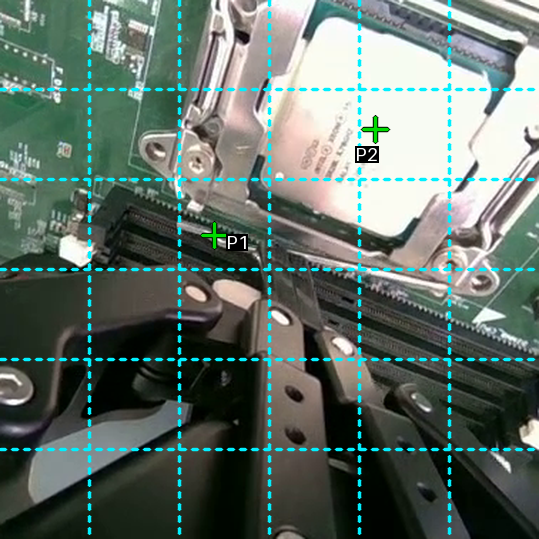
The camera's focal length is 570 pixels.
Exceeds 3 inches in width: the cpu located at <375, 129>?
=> no
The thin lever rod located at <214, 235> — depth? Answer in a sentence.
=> The distance from the camera to the thin lever rod located at <214, 235> is 6.3 inches.
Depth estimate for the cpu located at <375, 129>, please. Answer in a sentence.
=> The cpu located at <375, 129> is at a depth of 4.8 inches.
